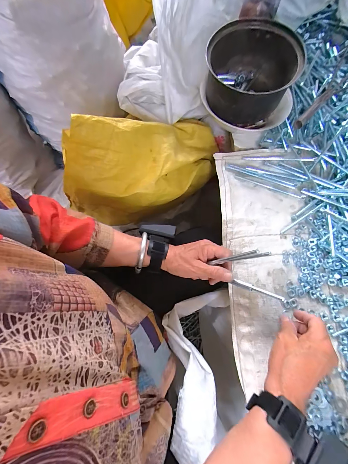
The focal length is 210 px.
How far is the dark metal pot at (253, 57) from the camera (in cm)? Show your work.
Edge pixels: (253, 18), (252, 126)
Actual size: about 21.4 cm
Size in pixels = sqrt((253 - 252)^2 + (126 - 18)^2) = 108 px
Distance = focal length * actual size / size in pixels = 210 * 21.4 / 108 = 41.6 cm
